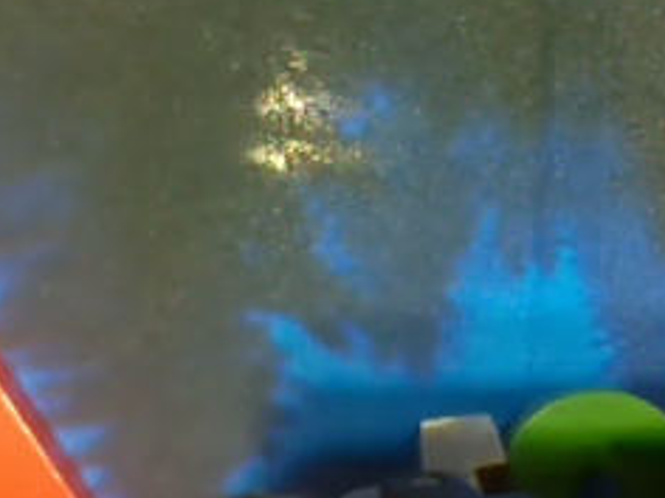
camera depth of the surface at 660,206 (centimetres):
22.5
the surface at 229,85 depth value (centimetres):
22.4
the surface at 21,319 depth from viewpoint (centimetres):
22.4
